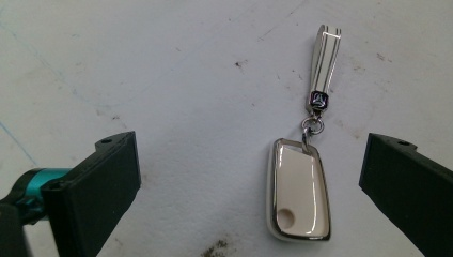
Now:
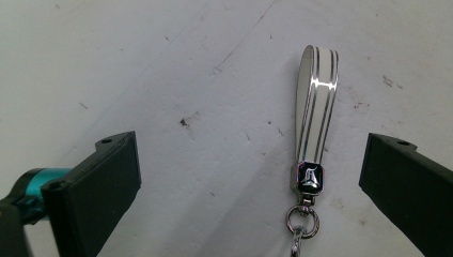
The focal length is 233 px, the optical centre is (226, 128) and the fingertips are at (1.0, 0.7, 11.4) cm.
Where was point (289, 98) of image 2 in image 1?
[307, 59]
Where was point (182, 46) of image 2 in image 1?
[239, 24]
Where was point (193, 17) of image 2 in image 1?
[247, 9]
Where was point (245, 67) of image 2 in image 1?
[278, 39]
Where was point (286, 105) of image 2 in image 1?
[305, 63]
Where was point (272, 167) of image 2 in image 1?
[294, 96]
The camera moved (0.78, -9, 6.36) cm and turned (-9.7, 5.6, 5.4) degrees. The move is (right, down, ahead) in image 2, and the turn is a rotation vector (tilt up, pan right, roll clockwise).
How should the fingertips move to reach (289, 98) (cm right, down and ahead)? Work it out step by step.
In image 1: (307, 59)
Lens distortion: small
Corrected for the turn = (307, 59) rotated by (9.7, -5.6, -5.4) degrees = (278, 9)
Parallax in y = 9 - 98 = -89 px
Pixels from centre = 9 - 128 = -119 px
Depth = (focal length * move down - pixels from centre * move ahead) / parallax = (233 * (-9) - (-119) * 6.36) / (-89) = (-2097 - (-756.84)) / (-89) = -1340.16 / (-89) = 15.1 cm
Right of the camera = (x - centre x) * depth / focal length = (289 - 226) * 15.1 / 233 = 4.1 cm
Down from the camera = (y - centre y) * depth / focal length = (98 - 128) * 15.1 / 233 = -1.9 cm
Offset = (right, down, depth) - fingertips = (4.1, -1.9, 15.1) - (1.0, 0.7, 11.4) = (3.1, -2.6, 3.7) cm
Between the fingers? no
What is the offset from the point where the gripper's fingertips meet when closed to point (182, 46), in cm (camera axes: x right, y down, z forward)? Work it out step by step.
In image 1: (239, 24)
Lens distortion: small
Corrected for the turn = (239, 24) rotated by (9.7, -5.6, -5.4) degrees = (204, -28)
Parallax in y = -28 - 46 = -74 px
Pixels from centre = -28 - 128 = -156 px
Depth = (focal length * move down - pixels from centre * move ahead) / parallax = (233 * (-9) - (-156) * 6.36) / (-74) = (-2097 - (-992.16)) / (-74) = -1104.84 / (-74) = 14.9 cm
Right of the camera = (x - centre x) * depth / focal length = (182 - 226) * 14.9 / 233 = -2.8 cm
Down from the camera = (y - centre y) * depth / focal length = (46 - 128) * 14.9 / 233 = -5.2 cm
Offset = (right, down, depth) - fingertips = (-2.8, -5.2, 14.9) - (1.0, 0.7, 11.4) = (-3.8, -5.9, 3.5) cm
Between the fingers? no
